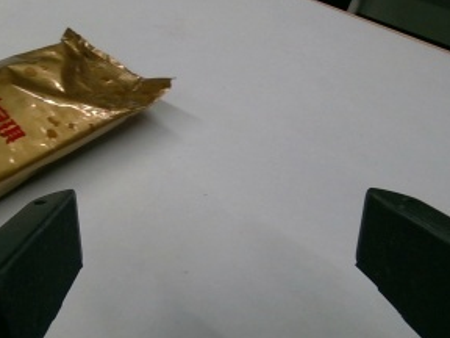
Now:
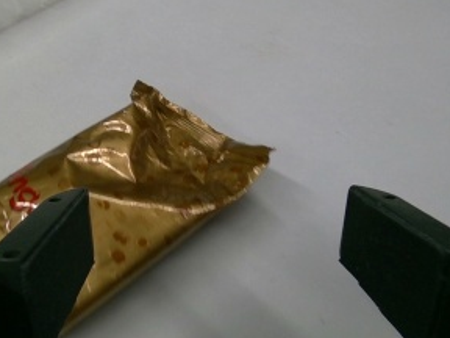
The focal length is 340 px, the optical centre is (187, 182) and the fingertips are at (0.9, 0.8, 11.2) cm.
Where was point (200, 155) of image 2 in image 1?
[118, 85]
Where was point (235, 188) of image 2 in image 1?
[145, 102]
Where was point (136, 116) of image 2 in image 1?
[67, 50]
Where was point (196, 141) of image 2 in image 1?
[115, 77]
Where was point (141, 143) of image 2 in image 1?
[70, 69]
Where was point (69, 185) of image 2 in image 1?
[9, 83]
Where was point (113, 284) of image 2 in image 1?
[47, 153]
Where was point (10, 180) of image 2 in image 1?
out of view
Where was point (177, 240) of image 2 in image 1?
[99, 131]
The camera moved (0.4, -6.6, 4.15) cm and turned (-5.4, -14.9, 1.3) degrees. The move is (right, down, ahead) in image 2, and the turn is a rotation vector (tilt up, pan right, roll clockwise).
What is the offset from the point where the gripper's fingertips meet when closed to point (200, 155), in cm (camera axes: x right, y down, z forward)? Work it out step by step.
Same point in image 1: (118, 85)
Lens distortion: small
Corrected for the turn = (118, 85) rotated by (5.4, 14.9, -1.3) degrees = (204, 52)
Shift in y = 52 - 155 = -103 px
Pixels from centre = 52 - 182 = -130 px
Depth = (focal length * move down - pixels from centre * move ahead) / shift = (340 * (-6.6) - (-130) * 4.15) / (-103) = (-2244 - (-539.5)) / (-103) = -1704.5 / (-103) = 16.5 cm
Right of the camera = (x - centre x) * depth / focal length = (200 - 187) * 16.5 / 340 = 0.6 cm
Down from the camera = (y - centre y) * depth / focal length = (155 - 182) * 16.5 / 340 = -1.3 cm
Offset = (right, down, depth) - fingertips = (0.6, -1.3, 16.5) - (0.9, 0.8, 11.2) = (-0.3, -2.1, 5.3) cm
Would closing now pinch that exact spot? no
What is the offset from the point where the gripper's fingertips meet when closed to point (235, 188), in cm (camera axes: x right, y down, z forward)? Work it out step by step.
Same point in image 1: (145, 102)
Lens distortion: small
Corrected for the turn = (145, 102) rotated by (5.4, 14.9, -1.3) degrees = (232, 67)
Shift in y = 67 - 188 = -121 px
Pixels from centre = 67 - 182 = -115 px
Depth = (focal length * move down - pixels from centre * move ahead) / shift = (340 * (-6.6) - (-115) * 4.15) / (-121) = (-2244 - (-477.25)) / (-121) = -1766.75 / (-121) = 14.6 cm
Right of the camera = (x - centre x) * depth / focal length = (235 - 187) * 14.6 / 340 = 2.1 cm
Down from the camera = (y - centre y) * depth / focal length = (188 - 182) * 14.6 / 340 = 0.3 cm
Offset = (right, down, depth) - fingertips = (2.1, 0.3, 14.6) - (0.9, 0.8, 11.2) = (1.2, -0.5, 3.4) cm
Would closing now pinch that exact spot? no
